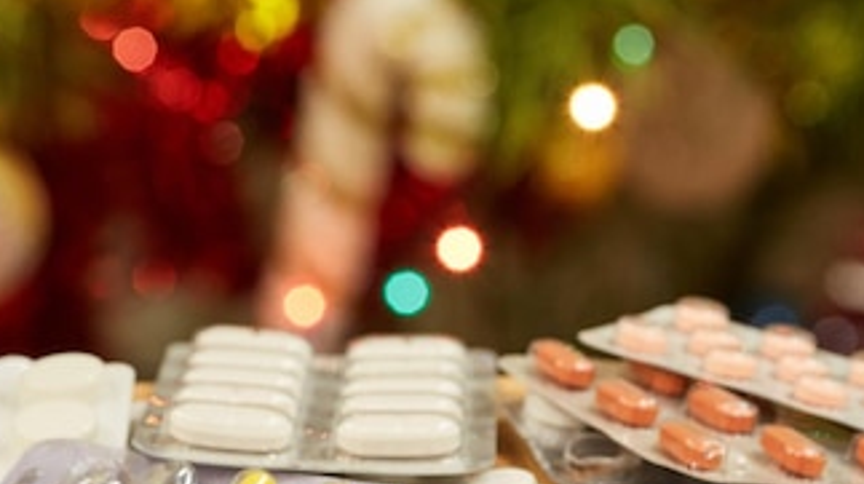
| closest to lens, the candy cane ornament at (365, 129) or the white oblong tablet at (397, 437) | The white oblong tablet |
| the white oblong tablet at (397, 437) grip opening | 0.7 cm |
| the white oblong tablet at (397, 437) length estimate | 2.3 cm |
